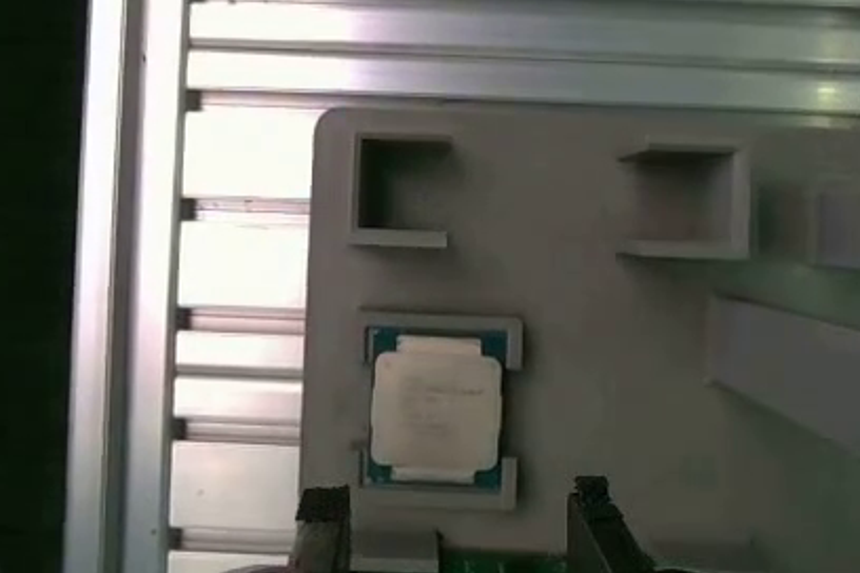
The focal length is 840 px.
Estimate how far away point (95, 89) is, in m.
0.305
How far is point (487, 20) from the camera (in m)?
0.307
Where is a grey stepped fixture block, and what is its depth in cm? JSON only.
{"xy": [692, 180], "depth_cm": 29.2}
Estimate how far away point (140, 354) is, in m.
0.304
